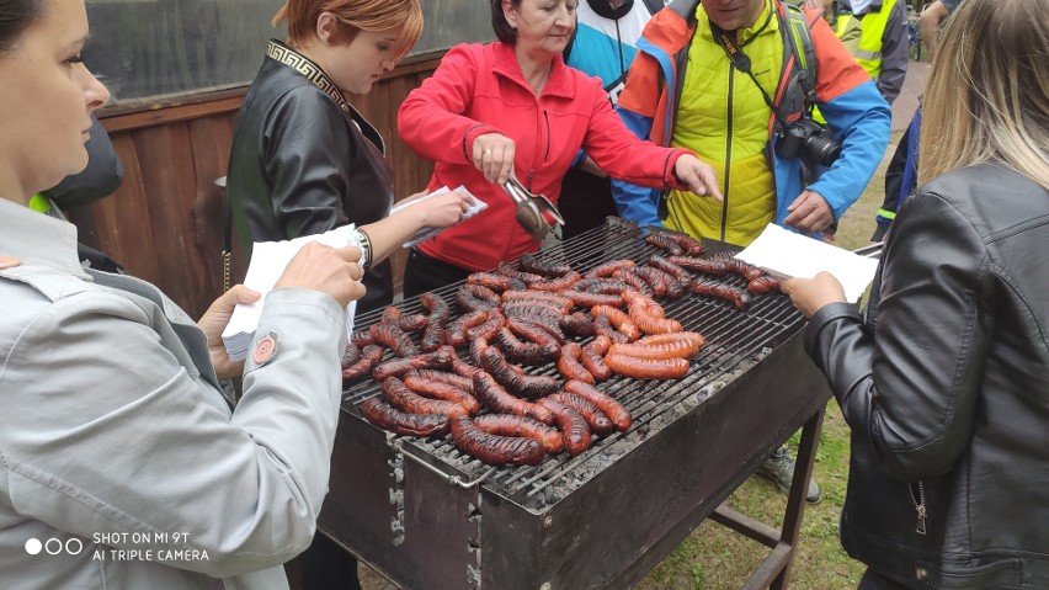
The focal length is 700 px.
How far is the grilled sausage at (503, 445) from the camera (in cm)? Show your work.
Opposite edges: (450, 427), (542, 459)
True size ≈ 29.9 cm
Apparent size = √((542 − 450)² + (459 − 427)²) = 97 px
Depth = focal length × true size ÷ apparent size = 700 × 29.9 ÷ 97 = 215.8 cm
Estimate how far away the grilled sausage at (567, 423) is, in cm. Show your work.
Opposite edges: (547, 397), (580, 453)
True size ≈ 20.9 cm
Apparent size = √((580 − 547)² + (453 − 397)²) = 65 px
Depth = focal length × true size ÷ apparent size = 700 × 20.9 ÷ 65 = 225.1 cm
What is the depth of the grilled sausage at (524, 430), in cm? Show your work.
Opposite edges: (475, 418), (563, 447)
True size ≈ 29.8 cm
Apparent size = √((563 − 475)² + (447 − 418)²) = 93 px
Depth = focal length × true size ÷ apparent size = 700 × 29.8 ÷ 93 = 224.3 cm
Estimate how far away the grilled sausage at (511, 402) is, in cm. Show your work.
Opposite edges: (472, 375), (553, 423)
True size ≈ 32.3 cm
Apparent size = √((553 − 472)² + (423 − 375)²) = 94 px
Depth = focal length × true size ÷ apparent size = 700 × 32.3 ÷ 94 = 240.5 cm
